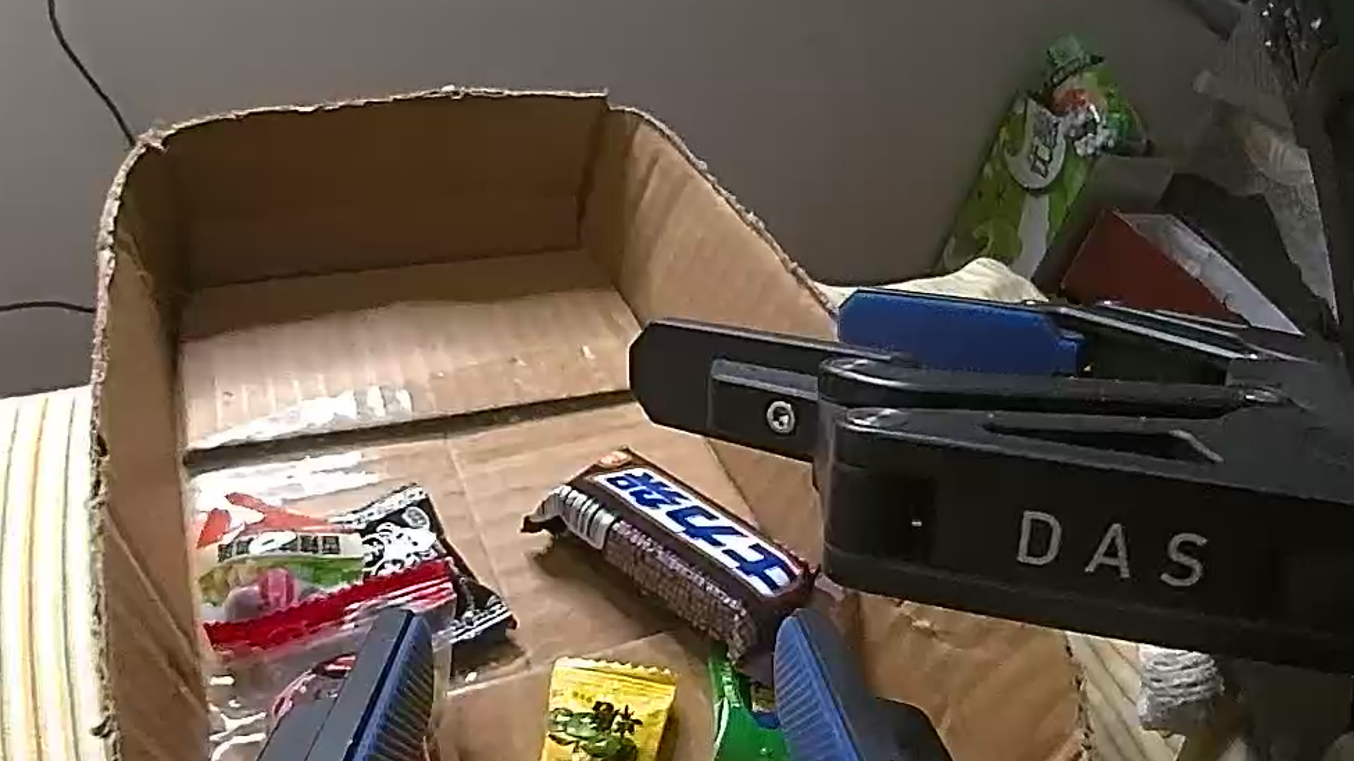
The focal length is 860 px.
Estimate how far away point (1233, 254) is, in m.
0.770
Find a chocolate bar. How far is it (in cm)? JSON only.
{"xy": [717, 574], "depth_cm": 19.4}
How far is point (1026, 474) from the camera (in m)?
0.078
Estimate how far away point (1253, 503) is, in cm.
6.5
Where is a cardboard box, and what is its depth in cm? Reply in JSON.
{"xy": [424, 285], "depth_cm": 28.7}
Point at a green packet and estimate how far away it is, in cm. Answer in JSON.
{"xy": [747, 743], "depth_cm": 17.6}
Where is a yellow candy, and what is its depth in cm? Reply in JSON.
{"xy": [602, 724], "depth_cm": 17.3}
